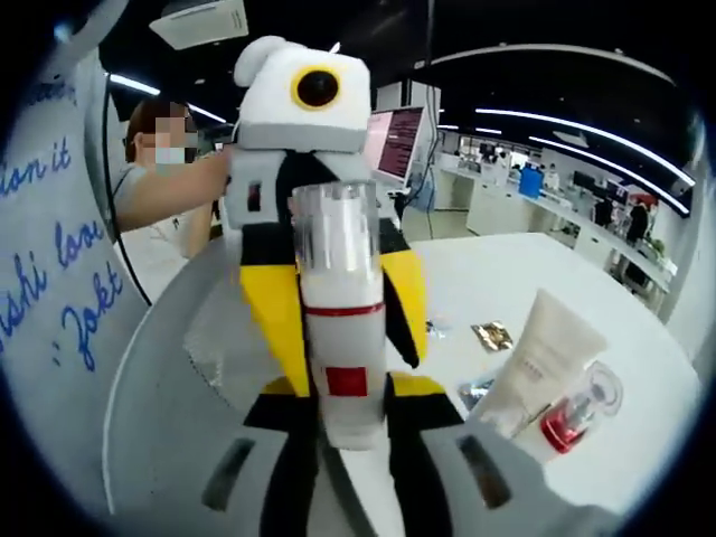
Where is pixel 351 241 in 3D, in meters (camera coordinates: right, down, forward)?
(-0.001, -0.008, 0.071)

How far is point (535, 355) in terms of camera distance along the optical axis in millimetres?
108

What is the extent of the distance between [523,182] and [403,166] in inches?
96.72

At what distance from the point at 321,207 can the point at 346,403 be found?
74 millimetres

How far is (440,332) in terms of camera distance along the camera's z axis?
332 mm

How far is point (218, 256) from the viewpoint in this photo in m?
0.211

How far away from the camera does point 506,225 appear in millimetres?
2233

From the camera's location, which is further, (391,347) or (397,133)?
(397,133)

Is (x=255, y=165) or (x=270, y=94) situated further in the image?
(x=255, y=165)

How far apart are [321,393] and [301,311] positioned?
0.117 ft

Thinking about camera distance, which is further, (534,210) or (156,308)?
(534,210)

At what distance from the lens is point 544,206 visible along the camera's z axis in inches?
69.21

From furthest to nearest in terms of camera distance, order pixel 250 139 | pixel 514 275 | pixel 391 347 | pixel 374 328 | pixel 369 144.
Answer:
pixel 369 144
pixel 514 275
pixel 391 347
pixel 250 139
pixel 374 328

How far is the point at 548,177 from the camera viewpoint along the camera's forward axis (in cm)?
349.0

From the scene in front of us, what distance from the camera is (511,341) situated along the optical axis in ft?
1.006

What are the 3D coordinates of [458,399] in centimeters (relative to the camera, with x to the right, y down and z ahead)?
(12.2, 15.8, 22.9)

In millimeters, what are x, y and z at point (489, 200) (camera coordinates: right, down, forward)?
(1589, -791, 2400)

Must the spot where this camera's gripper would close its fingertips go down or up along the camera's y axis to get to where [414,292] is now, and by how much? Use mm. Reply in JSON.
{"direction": "up", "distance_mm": 45}

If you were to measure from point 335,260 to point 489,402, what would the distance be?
168mm

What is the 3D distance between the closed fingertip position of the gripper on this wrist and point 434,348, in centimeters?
21.1

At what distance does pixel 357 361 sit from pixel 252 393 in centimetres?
22.1

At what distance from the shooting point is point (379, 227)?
0.111m

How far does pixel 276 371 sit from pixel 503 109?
18.526 ft

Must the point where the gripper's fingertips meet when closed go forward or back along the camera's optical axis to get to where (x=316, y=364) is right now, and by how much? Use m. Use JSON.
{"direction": "back", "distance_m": 0.047}

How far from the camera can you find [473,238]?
68.7 cm

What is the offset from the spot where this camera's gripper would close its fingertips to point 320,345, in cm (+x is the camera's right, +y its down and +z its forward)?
(-2.4, -2.8, -4.9)

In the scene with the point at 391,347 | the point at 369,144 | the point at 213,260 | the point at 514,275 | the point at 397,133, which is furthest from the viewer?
the point at 369,144
